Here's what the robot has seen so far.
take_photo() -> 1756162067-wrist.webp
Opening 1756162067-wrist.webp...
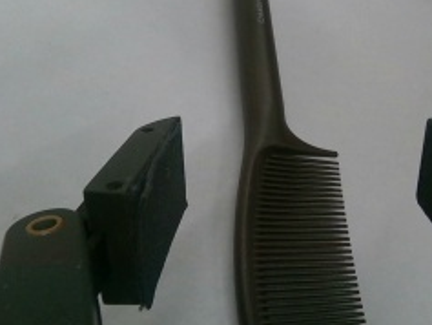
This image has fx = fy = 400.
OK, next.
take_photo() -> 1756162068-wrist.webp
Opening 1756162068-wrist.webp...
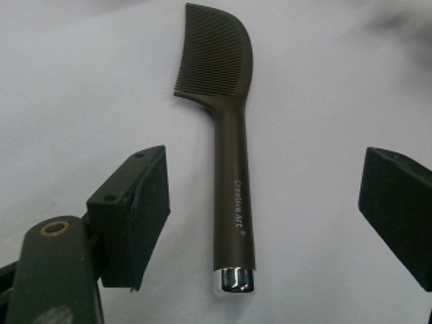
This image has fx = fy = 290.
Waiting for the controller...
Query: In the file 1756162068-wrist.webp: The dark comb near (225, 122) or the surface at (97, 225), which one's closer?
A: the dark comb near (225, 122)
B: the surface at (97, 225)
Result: B: the surface at (97, 225)
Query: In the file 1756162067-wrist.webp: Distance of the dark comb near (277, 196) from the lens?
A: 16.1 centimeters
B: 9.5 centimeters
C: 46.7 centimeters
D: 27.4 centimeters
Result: A: 16.1 centimeters
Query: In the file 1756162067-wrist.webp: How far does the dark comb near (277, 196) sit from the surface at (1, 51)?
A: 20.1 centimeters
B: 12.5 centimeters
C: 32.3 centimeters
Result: B: 12.5 centimeters
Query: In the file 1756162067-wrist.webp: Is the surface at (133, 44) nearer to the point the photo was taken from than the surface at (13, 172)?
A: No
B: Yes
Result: A: No
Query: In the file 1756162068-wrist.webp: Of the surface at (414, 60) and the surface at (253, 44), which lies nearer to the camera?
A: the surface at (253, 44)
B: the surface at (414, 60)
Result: A: the surface at (253, 44)
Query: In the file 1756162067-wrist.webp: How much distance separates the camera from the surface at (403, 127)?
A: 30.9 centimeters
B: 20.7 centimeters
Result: B: 20.7 centimeters
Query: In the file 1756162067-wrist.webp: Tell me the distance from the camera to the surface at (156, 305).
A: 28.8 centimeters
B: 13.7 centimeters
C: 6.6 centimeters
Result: B: 13.7 centimeters
